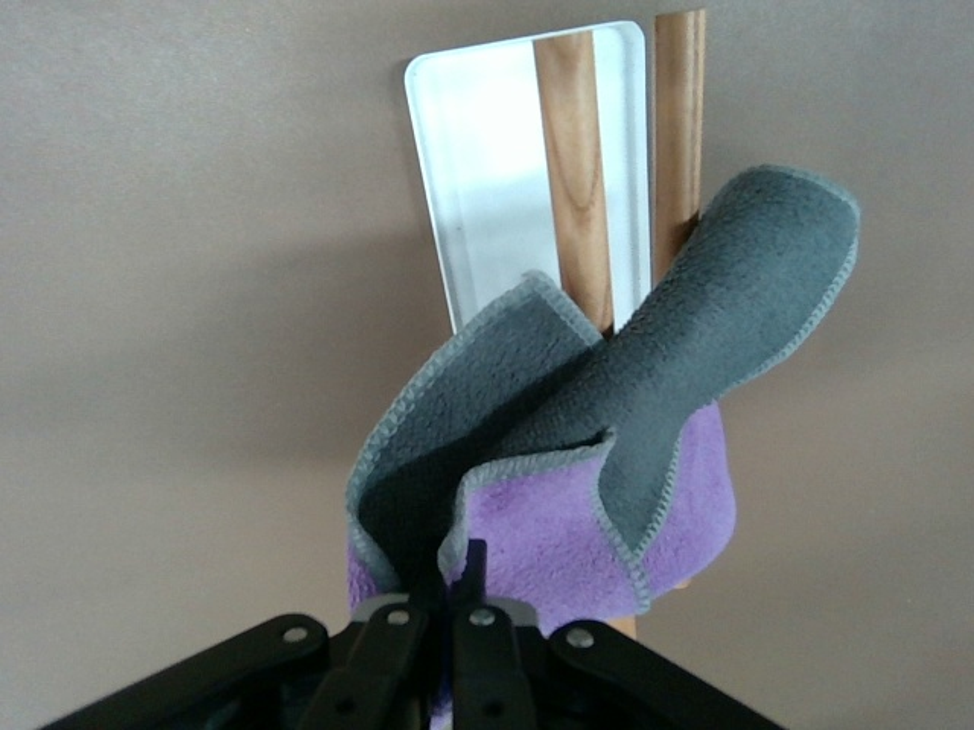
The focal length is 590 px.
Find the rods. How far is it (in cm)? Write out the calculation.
Pixel: (571, 151)
Edges: (563, 36), (584, 312)
Size in pixels = sqrt((584 - 563)^2 + (312 - 36)^2) = 277 px
Physical size ≈ 7.0 cm
Distance = focal length * physical size / size in pixels = 590 * 7.0 / 277 = 14.9 cm
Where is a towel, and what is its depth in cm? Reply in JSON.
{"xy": [609, 455], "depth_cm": 16.9}
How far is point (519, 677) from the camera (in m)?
0.093
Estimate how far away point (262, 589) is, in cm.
36.5
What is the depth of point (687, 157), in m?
0.182
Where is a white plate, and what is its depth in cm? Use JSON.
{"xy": [471, 168], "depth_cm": 26.6}
